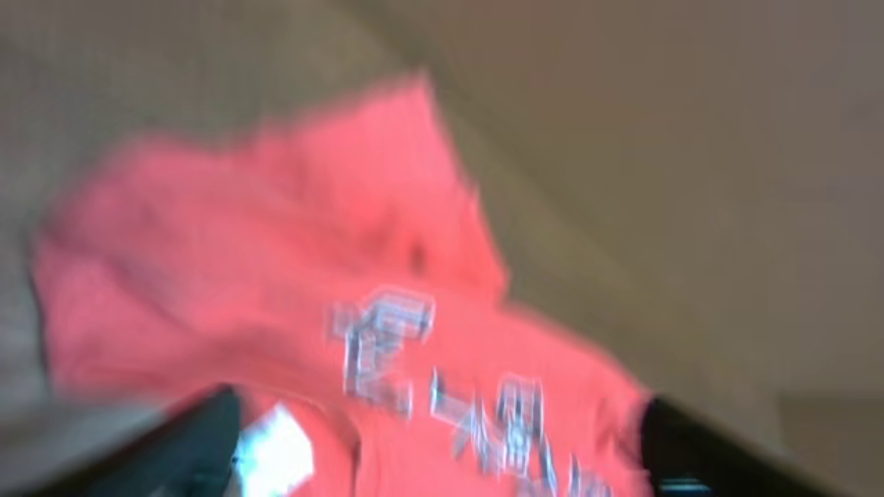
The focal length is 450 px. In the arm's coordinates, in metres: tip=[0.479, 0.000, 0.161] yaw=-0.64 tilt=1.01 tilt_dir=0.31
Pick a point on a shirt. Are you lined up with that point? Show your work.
Shirt: at (276, 276)
Going straight down, the gripper lands at: (200, 394)
Error right in the picture ≈ 0.030 m
Error up in the picture ≈ 0.063 m
Picture right, in the arm's axes = (cos(yaw), sin(yaw)) = (cos(-0.64), sin(-0.64)) = (0.802, -0.597)
Picture up, in the arm's axes = (-sin(yaw), cos(yaw)) = (0.597, 0.802)
Move = error right × picture right + error up × picture up = 0.030 × (0.802, -0.597) + 0.063 × (0.597, 0.802) = (0.062, 0.033) m
New position = tip + move = (0.479, 0.000) + (0.062, 0.033) = (0.541, 0.033) m
Length of the move = √(0.062² + 0.033²) = 0.070 m
Lined up (within 0.02 m)? 0.070 ≥ 0.02, so no
